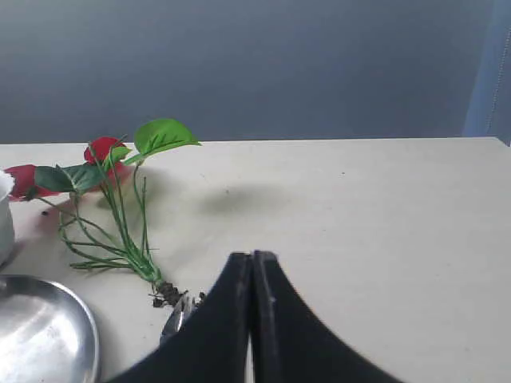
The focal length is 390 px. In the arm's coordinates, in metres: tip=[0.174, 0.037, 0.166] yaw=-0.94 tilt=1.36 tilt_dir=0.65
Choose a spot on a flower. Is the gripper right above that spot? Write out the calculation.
Flower: pixel (112, 192)
Where the gripper would land: below the picture
Offset right in the picture ~ -0.184 m
Offset up in the picture ~ 0.318 m
Picture right, in the arm's axes = (cos(yaw), sin(yaw)) = (cos(-0.94), sin(-0.94)) = (0.590, -0.808)
Picture up, in the arm's axes = (-sin(yaw), cos(yaw)) = (0.808, 0.590)
Move = offset right * picture right + offset up * picture up = -0.184 * (0.590, -0.808) + 0.318 * (0.808, 0.590) = (0.148, 0.336) m
Goal = tip + move = (0.174, 0.037) + (0.148, 0.336) = (0.322, 0.373) m
Length of the move = sqrt(0.148**2 + 0.336**2) = 0.367 m
Lined up (within 0.02 m)? 0.367 >= 0.02, so no
